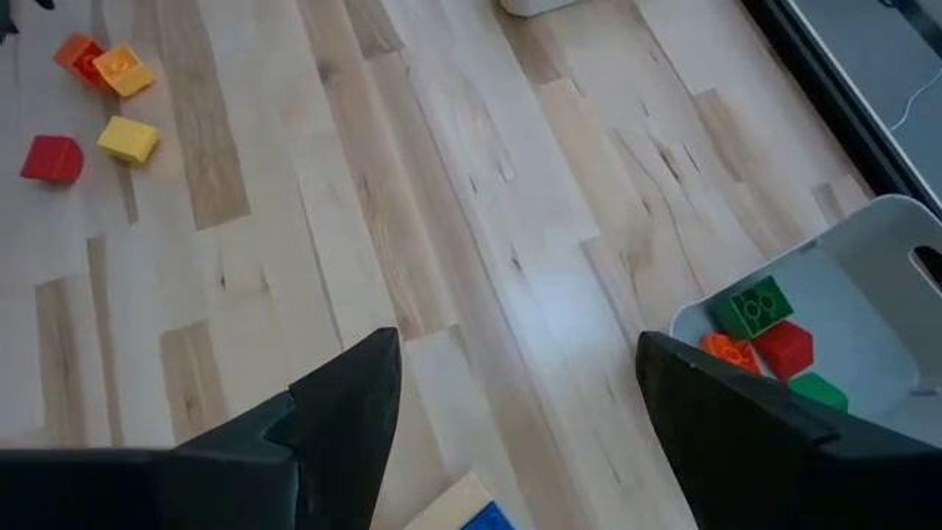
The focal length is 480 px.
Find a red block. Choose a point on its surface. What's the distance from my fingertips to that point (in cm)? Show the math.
Where the fingertips would meet: at (524, 350), depth ≈ 10.9 cm
Red block: at (53, 159), depth ≈ 39.0 cm
Ahead = object depth − fingertip depth = 39.0 − 10.9 = 28.1 cm
Right of the fingertips ≈ -36.1 cm
Down from the fingertips ≈ -10.8 cm
Distance = √(ahead² + right² + down²) = √(28.1² + (-36.1)² + (-10.8)²) = 47.0 cm
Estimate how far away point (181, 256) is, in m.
0.384
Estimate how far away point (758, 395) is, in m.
0.072
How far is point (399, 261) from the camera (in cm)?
38.1
